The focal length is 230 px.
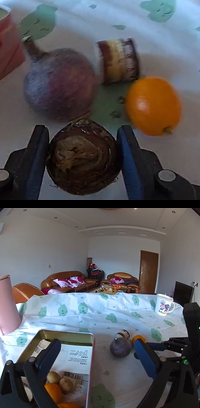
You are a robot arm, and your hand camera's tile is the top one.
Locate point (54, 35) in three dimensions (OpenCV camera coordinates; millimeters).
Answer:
(-45, -64, 219)

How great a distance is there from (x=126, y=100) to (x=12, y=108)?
84 mm

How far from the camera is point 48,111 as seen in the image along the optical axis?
0.446 ft

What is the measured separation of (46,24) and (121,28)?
0.08 m

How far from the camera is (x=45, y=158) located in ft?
0.35

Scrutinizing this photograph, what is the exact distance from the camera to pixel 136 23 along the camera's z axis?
0.23 metres

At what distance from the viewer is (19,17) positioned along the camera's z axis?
0.24 metres

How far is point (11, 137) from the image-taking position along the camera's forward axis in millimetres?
149

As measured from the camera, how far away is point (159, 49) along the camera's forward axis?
0.21m

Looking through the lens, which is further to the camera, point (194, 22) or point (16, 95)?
point (194, 22)

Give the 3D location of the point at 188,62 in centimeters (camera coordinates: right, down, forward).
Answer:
(8.2, -3.3, 19.8)

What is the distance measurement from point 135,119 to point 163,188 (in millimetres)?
72

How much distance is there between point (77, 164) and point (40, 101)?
50 millimetres

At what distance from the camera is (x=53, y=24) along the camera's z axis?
22.9cm

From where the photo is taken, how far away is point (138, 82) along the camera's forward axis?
0.479ft

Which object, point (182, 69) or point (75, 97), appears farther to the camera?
point (182, 69)

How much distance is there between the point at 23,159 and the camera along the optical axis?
0.292 feet

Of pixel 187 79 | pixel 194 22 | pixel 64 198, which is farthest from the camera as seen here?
pixel 194 22

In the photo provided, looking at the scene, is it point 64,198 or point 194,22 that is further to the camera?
point 194,22

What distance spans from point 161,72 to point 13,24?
0.422ft

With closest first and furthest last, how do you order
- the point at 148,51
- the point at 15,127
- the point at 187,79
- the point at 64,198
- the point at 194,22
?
1. the point at 64,198
2. the point at 15,127
3. the point at 187,79
4. the point at 148,51
5. the point at 194,22

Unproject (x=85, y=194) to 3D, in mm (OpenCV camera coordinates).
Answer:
(-7, 47, 106)

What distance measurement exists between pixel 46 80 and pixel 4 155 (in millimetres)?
59
